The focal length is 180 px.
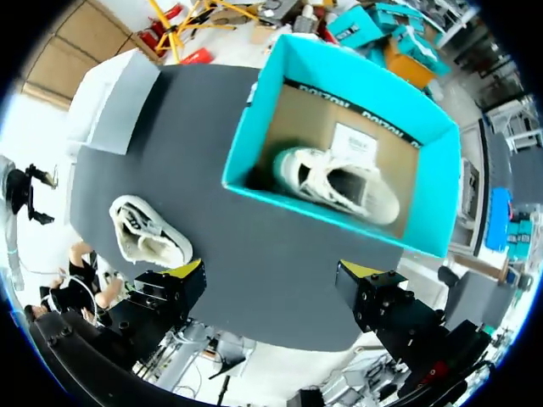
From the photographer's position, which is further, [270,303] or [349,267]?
[270,303]

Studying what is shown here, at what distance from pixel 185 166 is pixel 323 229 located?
0.34m

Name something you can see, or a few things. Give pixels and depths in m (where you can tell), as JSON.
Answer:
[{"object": "white box", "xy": [115, 106]}, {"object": "white paper slip", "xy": [355, 144], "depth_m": 0.357}, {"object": "shoebox", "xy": [254, 153]}, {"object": "worktop", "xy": [246, 267], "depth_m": 0.368}]

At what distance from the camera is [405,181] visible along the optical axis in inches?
13.77

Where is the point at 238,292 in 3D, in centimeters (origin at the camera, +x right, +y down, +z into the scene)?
(-7.8, 20.9, 36.9)

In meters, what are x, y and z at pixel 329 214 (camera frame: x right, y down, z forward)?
(0.088, 0.019, 0.269)

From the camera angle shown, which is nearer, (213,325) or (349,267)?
(349,267)

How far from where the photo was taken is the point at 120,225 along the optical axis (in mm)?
297

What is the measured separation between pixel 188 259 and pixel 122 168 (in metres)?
0.33

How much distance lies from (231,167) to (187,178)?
0.21m

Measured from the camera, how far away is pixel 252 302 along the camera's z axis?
1.209 feet

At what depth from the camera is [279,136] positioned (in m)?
0.36

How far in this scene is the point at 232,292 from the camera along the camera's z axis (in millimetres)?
370

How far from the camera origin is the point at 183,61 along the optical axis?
1050mm

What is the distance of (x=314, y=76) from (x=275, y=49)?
119 millimetres

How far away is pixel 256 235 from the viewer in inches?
14.43

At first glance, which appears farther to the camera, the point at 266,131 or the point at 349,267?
the point at 266,131

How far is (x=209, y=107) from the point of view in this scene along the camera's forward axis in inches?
14.49
